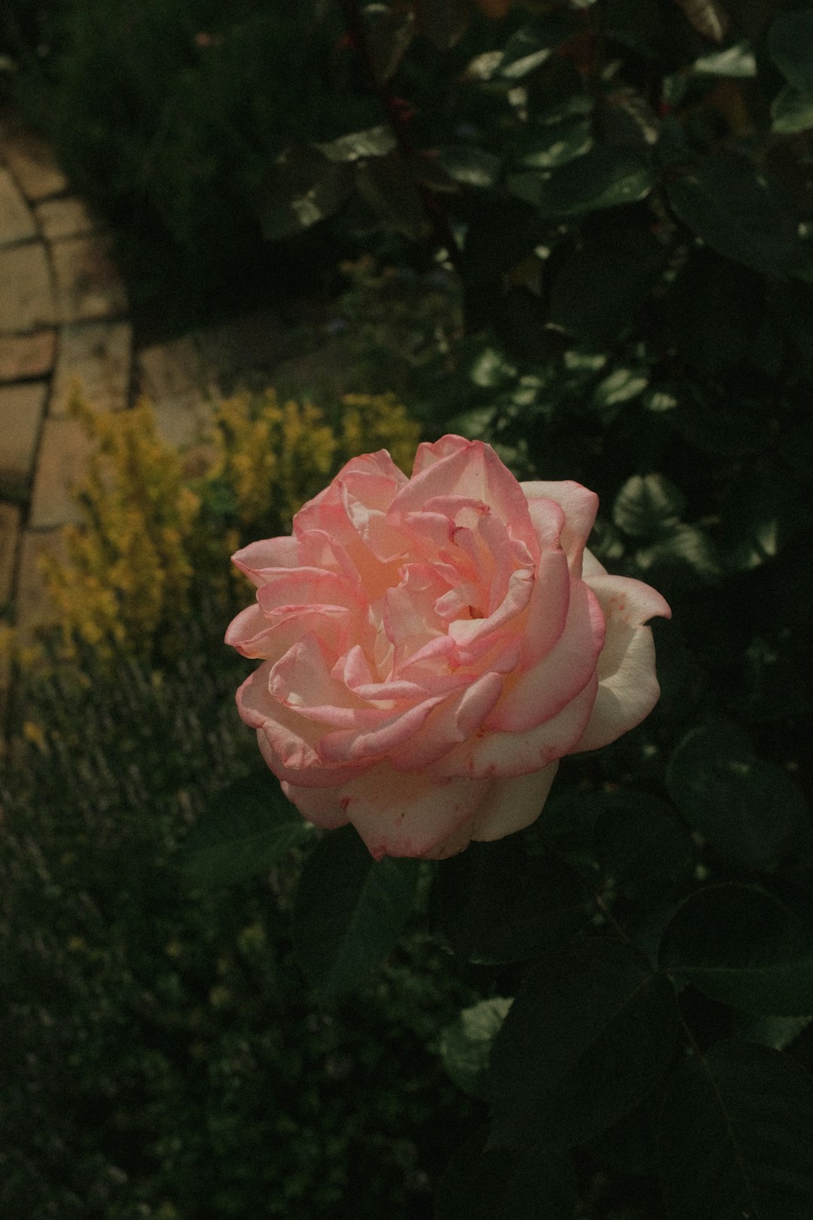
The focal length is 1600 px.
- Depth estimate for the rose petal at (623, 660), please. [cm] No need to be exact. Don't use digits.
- Thirty-nine centimetres.
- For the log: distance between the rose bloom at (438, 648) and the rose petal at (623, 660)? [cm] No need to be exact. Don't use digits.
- Five centimetres.
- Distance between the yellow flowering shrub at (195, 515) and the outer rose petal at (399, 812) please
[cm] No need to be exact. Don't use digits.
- Eighty-six centimetres.
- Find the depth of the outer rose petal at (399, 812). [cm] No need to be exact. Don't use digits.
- Thirty-eight centimetres.
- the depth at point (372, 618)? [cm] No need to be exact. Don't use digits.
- Thirty-nine centimetres.
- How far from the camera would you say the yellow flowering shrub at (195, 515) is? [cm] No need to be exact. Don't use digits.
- One hundred twenty-two centimetres.
